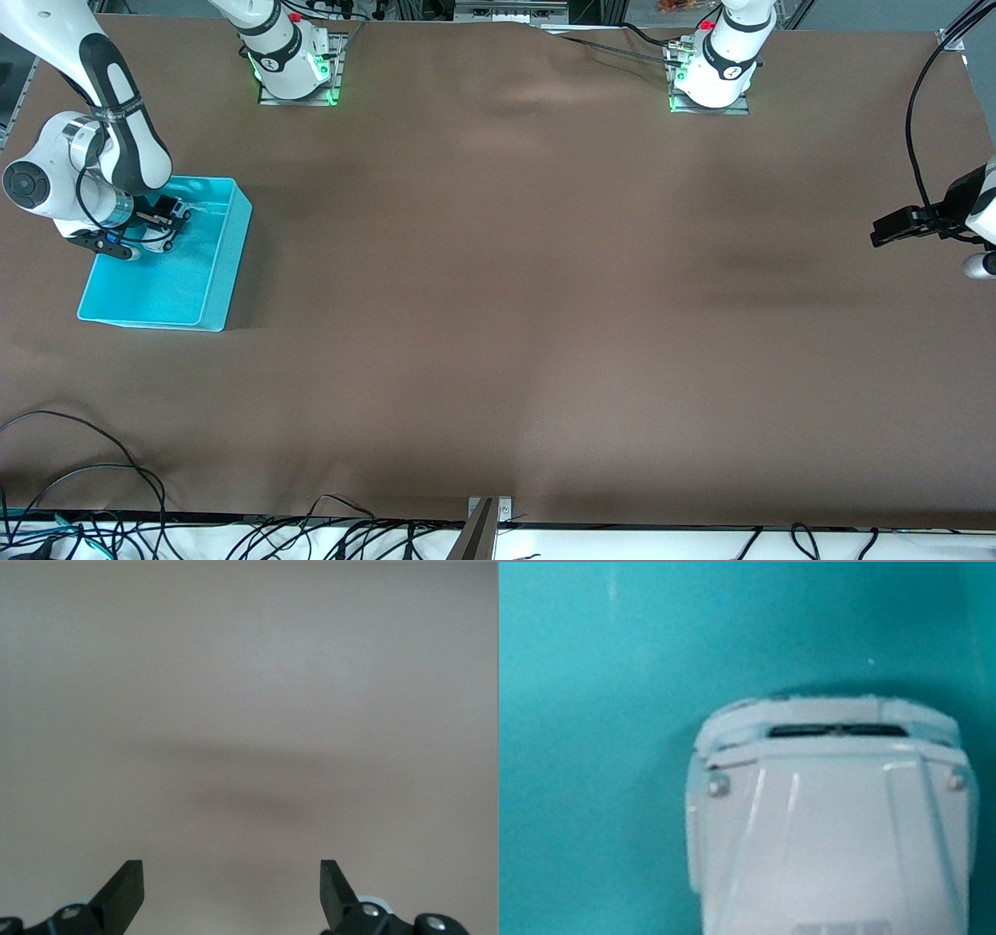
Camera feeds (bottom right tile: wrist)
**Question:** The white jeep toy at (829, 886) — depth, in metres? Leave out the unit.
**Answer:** 0.123

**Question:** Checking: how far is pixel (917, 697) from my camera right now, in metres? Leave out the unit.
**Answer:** 0.154

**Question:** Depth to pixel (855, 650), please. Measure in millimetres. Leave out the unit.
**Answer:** 151

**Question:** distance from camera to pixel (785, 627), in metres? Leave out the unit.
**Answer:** 0.149

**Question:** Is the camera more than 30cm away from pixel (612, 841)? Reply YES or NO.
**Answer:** NO.

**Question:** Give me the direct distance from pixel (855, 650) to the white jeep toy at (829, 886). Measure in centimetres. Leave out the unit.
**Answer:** 5.2

